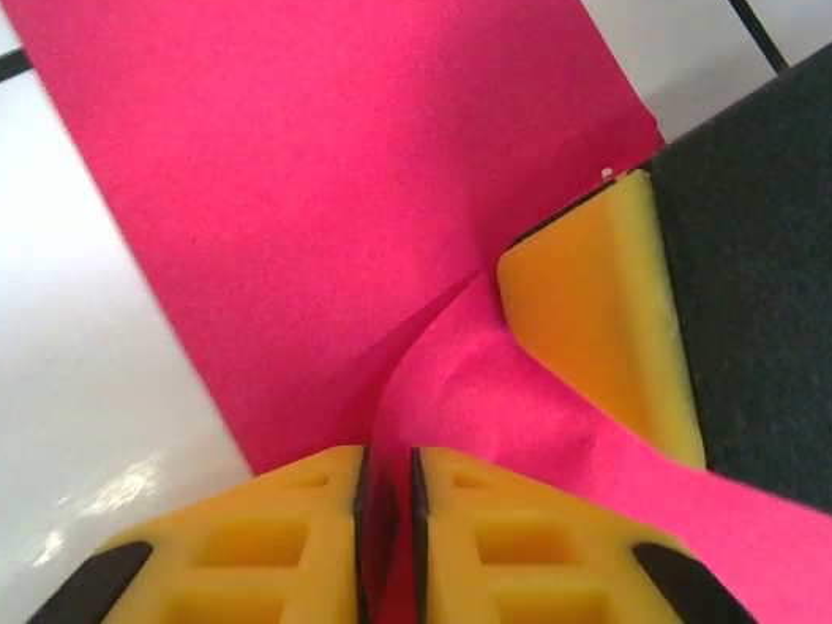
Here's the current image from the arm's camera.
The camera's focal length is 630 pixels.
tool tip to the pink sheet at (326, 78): 0.066 meters.
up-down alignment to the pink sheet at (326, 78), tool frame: Up by 0.051 meters.
